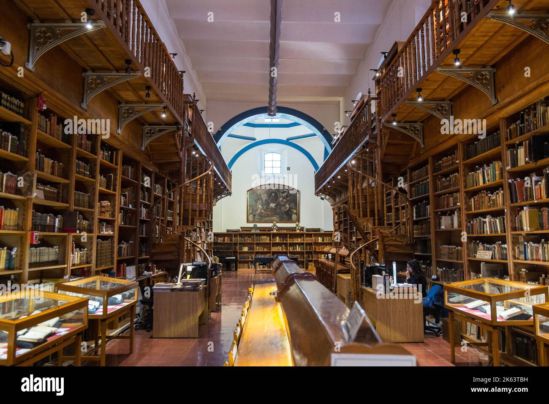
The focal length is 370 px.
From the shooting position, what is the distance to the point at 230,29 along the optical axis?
37.1 feet

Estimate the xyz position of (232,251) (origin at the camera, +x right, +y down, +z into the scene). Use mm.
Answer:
(-2052, 2399, 17938)

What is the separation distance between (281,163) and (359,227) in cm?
1578

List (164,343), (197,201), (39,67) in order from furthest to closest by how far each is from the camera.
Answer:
(197,201), (164,343), (39,67)

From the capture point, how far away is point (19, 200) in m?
3.79

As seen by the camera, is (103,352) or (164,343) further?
(164,343)

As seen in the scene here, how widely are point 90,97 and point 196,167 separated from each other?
6876mm

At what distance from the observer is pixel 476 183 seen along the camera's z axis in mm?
5371

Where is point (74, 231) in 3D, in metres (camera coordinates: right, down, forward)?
(-2.46, 0.36, 4.55)

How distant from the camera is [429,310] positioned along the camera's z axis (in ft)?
17.1

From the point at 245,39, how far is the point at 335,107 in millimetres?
5854

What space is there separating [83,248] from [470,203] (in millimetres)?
5660

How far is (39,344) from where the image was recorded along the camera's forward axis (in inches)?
94.3

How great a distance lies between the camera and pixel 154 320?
16.6 ft

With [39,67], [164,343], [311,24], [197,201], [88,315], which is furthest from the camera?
[311,24]

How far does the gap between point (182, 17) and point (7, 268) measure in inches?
345

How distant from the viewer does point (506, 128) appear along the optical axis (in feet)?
15.2

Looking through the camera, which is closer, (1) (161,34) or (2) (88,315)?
(2) (88,315)

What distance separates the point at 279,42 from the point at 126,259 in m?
8.20

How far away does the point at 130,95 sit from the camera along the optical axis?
5.70m

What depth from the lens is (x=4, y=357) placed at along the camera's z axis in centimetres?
210

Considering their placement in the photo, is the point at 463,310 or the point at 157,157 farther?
the point at 157,157

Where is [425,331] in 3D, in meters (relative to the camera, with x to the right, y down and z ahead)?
(2.13, 1.83, 5.25)
